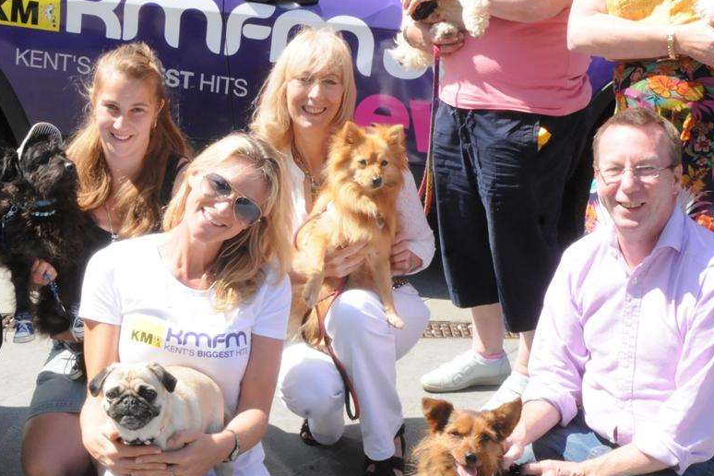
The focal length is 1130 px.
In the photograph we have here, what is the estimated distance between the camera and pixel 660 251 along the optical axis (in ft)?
10.0

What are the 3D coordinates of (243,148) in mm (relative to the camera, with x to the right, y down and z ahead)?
(-307, -242, 3019)

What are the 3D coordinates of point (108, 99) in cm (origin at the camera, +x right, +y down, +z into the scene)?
(-78, -44, 348)

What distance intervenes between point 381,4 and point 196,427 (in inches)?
94.8

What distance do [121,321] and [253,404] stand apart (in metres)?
0.43

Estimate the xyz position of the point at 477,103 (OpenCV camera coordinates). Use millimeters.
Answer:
(403, -453, 3829)

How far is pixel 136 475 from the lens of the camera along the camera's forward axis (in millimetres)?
2768

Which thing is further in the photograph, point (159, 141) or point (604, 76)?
point (604, 76)

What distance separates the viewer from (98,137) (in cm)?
359

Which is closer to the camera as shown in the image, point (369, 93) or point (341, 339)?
point (341, 339)

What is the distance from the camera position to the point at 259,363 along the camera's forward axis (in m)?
3.04

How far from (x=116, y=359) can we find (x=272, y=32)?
2.13 m

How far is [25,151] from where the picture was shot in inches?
142

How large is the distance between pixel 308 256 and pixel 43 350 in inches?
64.0

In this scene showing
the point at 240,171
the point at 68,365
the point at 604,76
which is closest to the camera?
the point at 240,171

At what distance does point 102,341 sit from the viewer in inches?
119

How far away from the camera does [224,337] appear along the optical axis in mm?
2997

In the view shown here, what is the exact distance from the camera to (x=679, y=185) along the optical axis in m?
3.07

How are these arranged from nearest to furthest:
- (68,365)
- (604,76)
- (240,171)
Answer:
(240,171)
(68,365)
(604,76)

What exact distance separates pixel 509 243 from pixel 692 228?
0.93 meters

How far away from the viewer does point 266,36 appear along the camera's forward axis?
189 inches

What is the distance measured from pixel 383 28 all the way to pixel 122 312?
82.4 inches

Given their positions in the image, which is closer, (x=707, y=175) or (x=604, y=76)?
(x=707, y=175)
